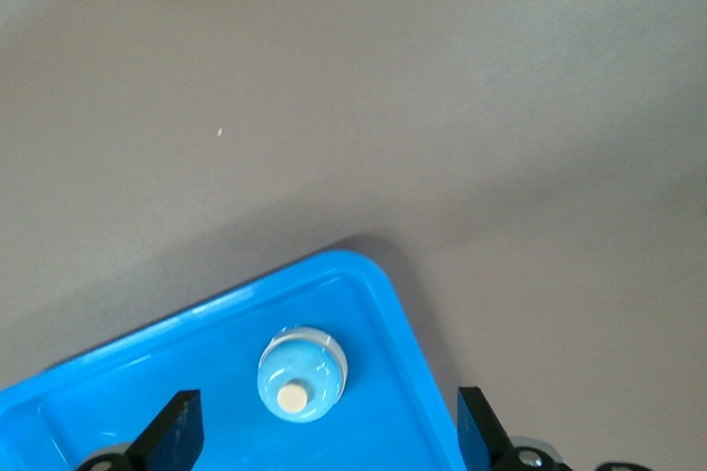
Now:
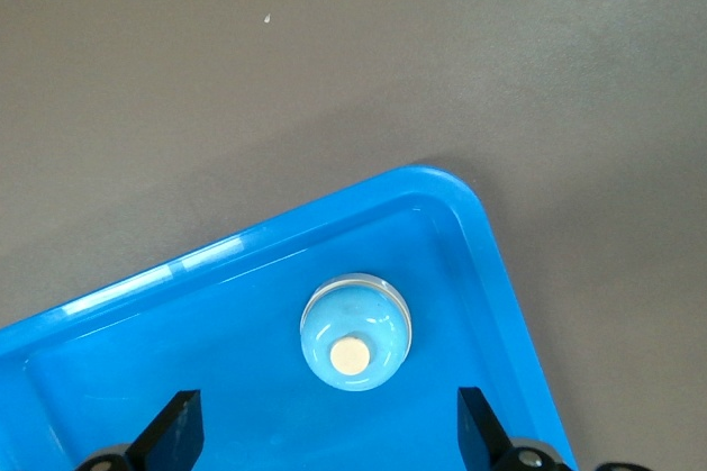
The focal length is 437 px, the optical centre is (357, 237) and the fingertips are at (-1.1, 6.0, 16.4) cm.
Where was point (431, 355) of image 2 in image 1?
[361, 394]
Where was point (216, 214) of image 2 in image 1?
[188, 283]
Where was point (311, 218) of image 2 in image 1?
[260, 292]
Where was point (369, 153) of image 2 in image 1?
[307, 233]
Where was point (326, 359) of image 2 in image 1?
[274, 399]
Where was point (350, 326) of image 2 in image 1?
[292, 374]
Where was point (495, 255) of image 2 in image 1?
[403, 321]
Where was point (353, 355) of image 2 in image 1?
[294, 397]
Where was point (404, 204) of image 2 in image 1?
[333, 278]
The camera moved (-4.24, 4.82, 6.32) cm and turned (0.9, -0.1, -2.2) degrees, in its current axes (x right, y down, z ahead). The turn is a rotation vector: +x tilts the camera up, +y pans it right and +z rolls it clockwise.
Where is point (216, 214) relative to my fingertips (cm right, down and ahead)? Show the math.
Match in image 1: (188, 283)
Lens distortion: small
Without the rotation = (188, 283) rotated by (-0.9, 0.1, 2.2) degrees = (187, 283)
Parallax in y = 283 − 214 = 69 px
Pixels from centre = 283 − 237 = 46 px
Depth = (focal length × move down − pixels from centre × move ahead) / parallax = (437 × 4.82 − 46 × 6.32) / 69 = (2106.34 − 290.72) / 69 = 1815.62 / 69 = 26.3 cm
Right of the camera = (x − centre x) × depth / focal length = (216 − 357) × 26.3 / 437 = -8.5 cm
Down from the camera = (y − centre y) × depth / focal length = (214 − 237) × 26.3 / 437 = -1.4 cm
From the fingertips = (right, down, depth) − fingertips = (-8.5, -1.4, 26.3) − (-1.1, 6.0, 16.4) = (-7.4, -7.4, 9.9) cm
Between the fingers? no
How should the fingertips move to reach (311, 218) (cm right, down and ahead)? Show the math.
Match in image 1: (260, 292)
Lens distortion: small
Without the rotation = (260, 292) rotated by (-0.9, 0.1, 2.2) degrees = (258, 295)
Parallax in y = 295 − 218 = 77 px
Pixels from centre = 295 − 237 = 58 px
Depth = (focal length × move down − pixels from centre × move ahead) / parallax = (437 × 4.82 − 58 × 6.32) / 77 = (2106.34 − 366.56) / 77 = 1739.78 / 77 = 22.6 cm
Right of the camera = (x − centre x) × depth / focal length = (311 − 357) × 22.6 / 437 = -2.4 cm
Down from the camera = (y − centre y) × depth / focal length = (218 − 237) × 22.6 / 437 = -1.0 cm
From the fingertips = (right, down, depth) − fingertips = (-2.4, -1.0, 22.6) − (-1.1, 6.0, 16.4) = (-1.3, -7.0, 6.2) cm
Between the fingers? no
